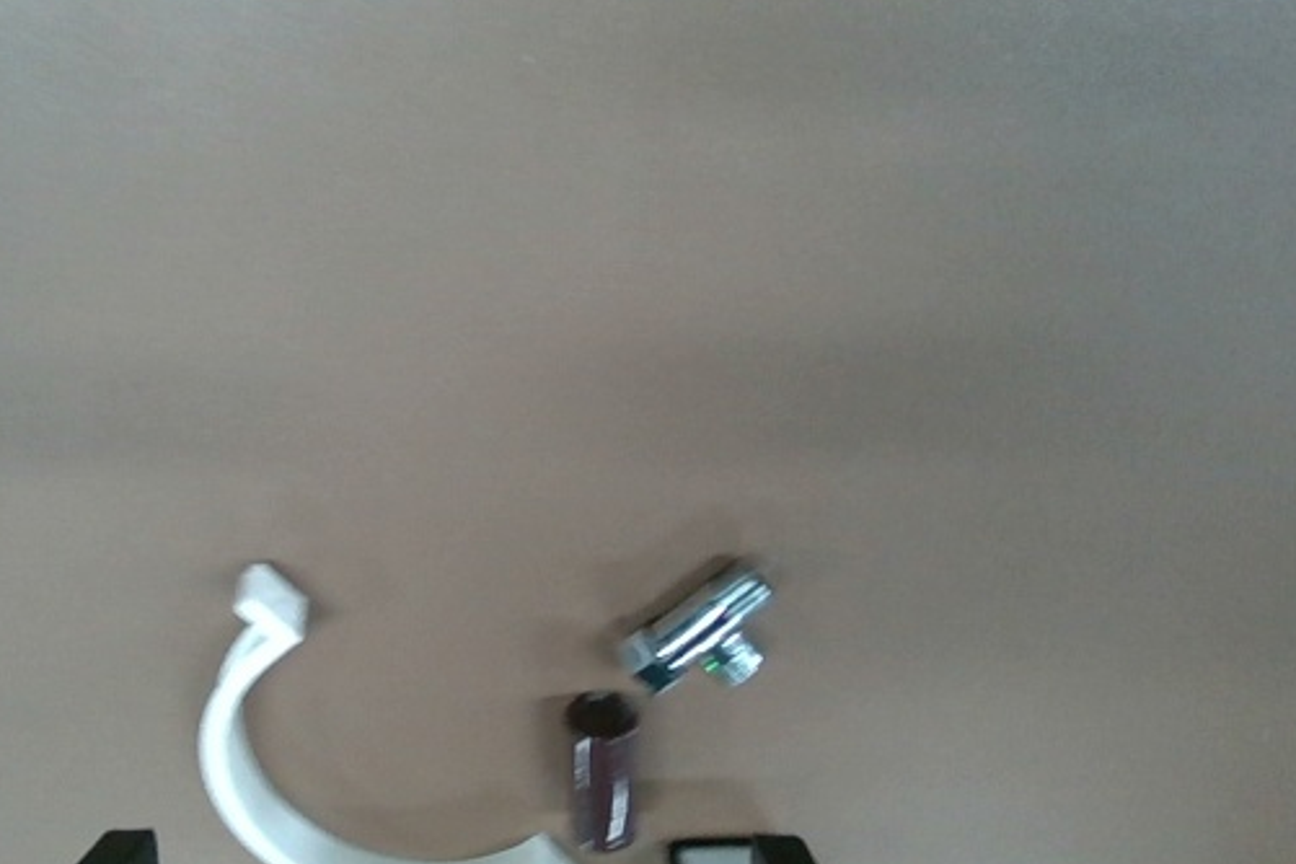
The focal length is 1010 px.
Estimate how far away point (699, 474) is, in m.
0.36
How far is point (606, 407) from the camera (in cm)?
34.8
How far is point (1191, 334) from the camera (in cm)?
33.1
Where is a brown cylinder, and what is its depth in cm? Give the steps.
Position in the image: (598, 717)
Opposite edges: (601, 691), (601, 849)
Apparent size = 849 - 691 = 158 px
Real size: about 6.5 cm
Depth = focal length * real size / apparent size = 1010 * 6.5 / 158 = 41.6 cm
